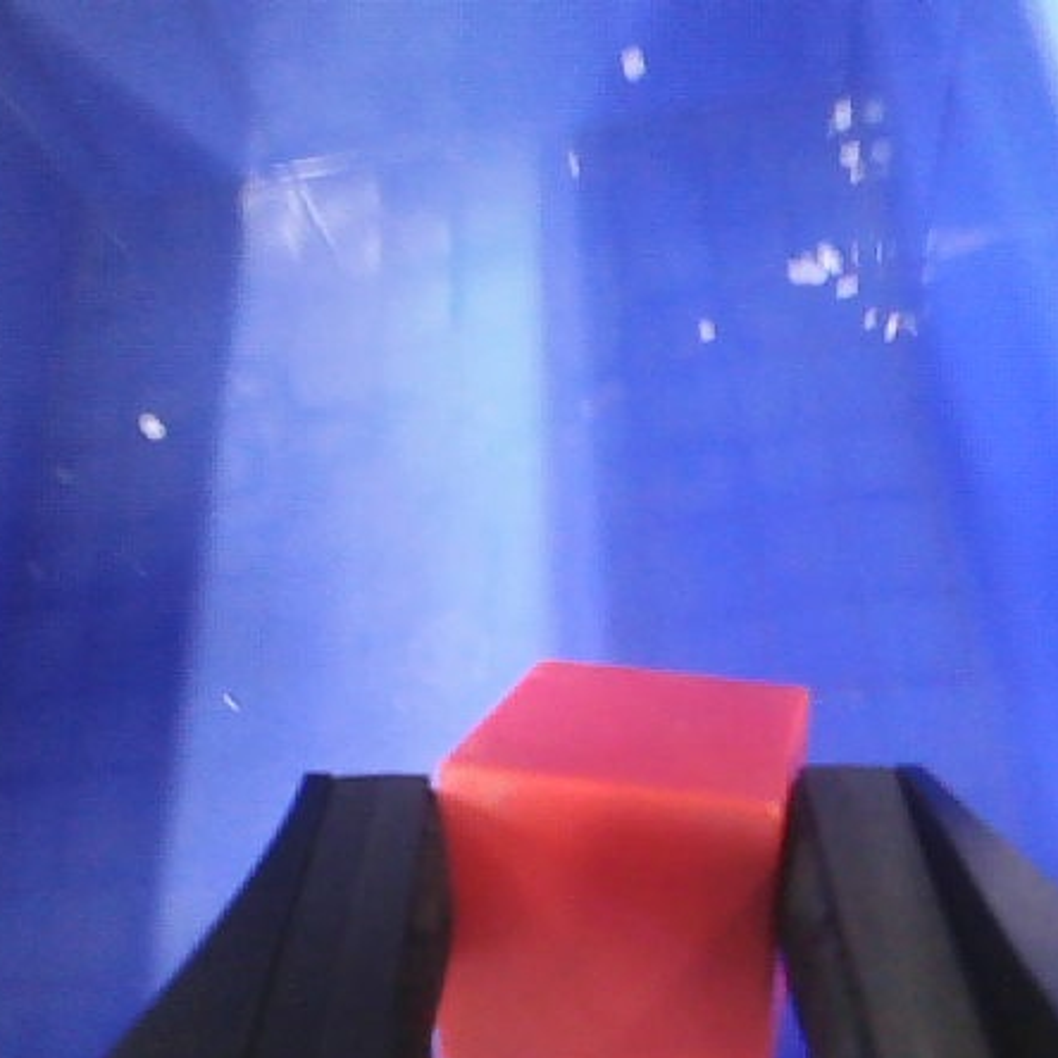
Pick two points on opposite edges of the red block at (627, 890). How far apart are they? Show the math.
Real size ~ 3.0 cm
Edge pixels: (451, 872), (774, 905)
Size in the image = sqrt((774 - 451)**2 + (905 - 872)**2) = 325 px
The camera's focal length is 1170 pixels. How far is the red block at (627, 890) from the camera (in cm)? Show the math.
Depth = focal length * real size / size in the image = 1170 * 3.0 / 325 = 10.8 cm
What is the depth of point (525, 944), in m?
0.110
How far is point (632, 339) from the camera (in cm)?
41.3
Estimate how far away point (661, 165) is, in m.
0.451
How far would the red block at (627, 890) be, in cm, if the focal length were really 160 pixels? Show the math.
Depth = focal length * real size / size in the image = 160 * 3.0 / 325 = 1.5 cm
